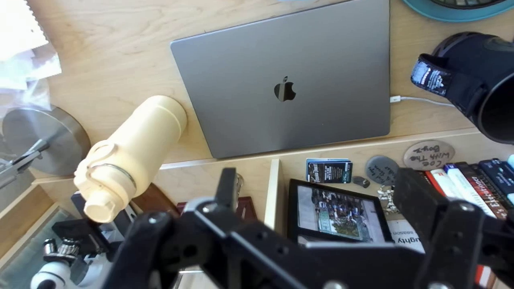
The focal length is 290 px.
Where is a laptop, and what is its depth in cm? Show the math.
Pixel: (248, 88)
Edges: (189, 97), (389, 64)
Size in the image = sqrt((389 - 189)^2 + (97 - 64)^2) = 203 px
Actual size ≈ 35.1 cm
Depth = focal length * actual size / size in the image = 290 * 35.1 / 203 = 50.1 cm
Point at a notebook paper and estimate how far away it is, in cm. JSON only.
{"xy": [18, 33], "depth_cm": 49.0}
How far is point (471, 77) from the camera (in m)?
0.357
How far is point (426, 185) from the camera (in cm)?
13.4
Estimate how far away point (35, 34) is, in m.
0.492
